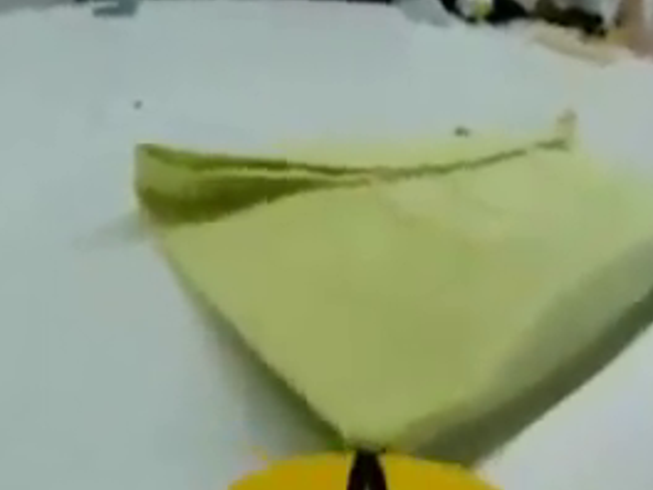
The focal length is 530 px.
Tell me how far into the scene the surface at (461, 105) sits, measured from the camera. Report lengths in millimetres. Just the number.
485
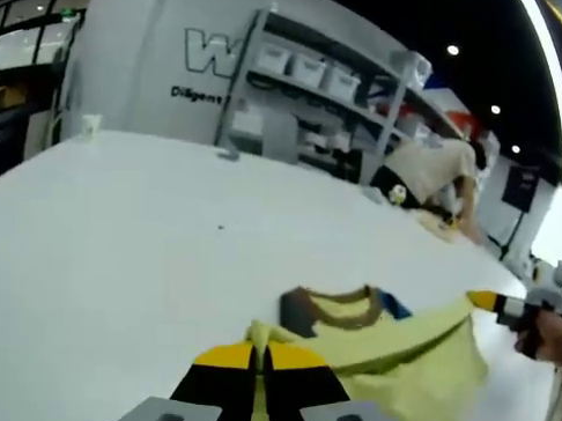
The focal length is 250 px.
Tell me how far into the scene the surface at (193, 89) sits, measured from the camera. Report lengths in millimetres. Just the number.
2159
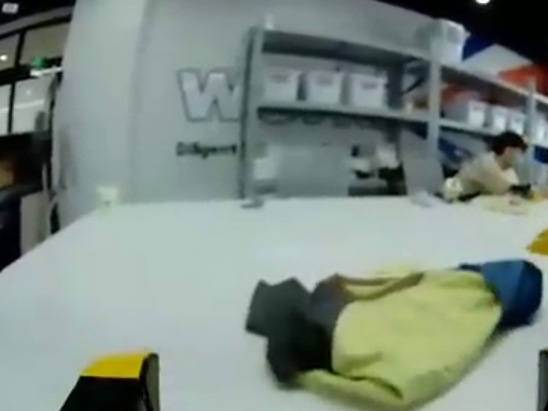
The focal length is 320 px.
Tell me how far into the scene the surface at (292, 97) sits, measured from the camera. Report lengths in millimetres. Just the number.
2247
